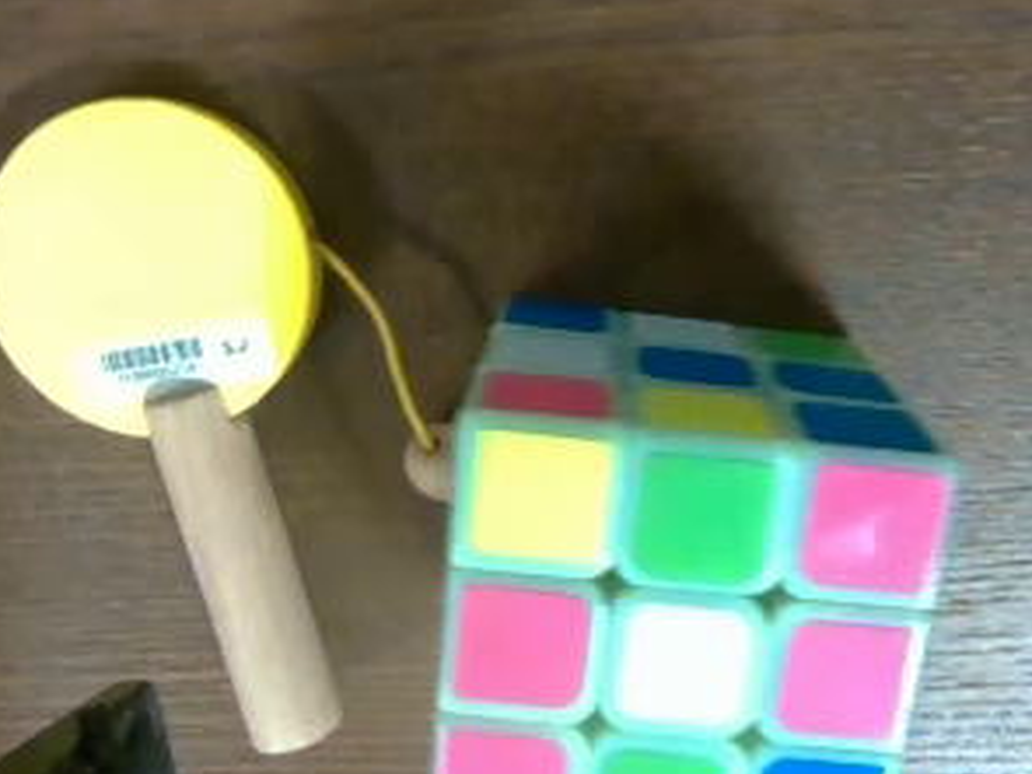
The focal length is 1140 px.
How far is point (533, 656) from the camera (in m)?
0.13
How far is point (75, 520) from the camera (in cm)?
19.0
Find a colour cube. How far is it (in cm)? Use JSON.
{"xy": [701, 523], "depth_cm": 12.8}
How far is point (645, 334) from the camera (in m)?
0.17
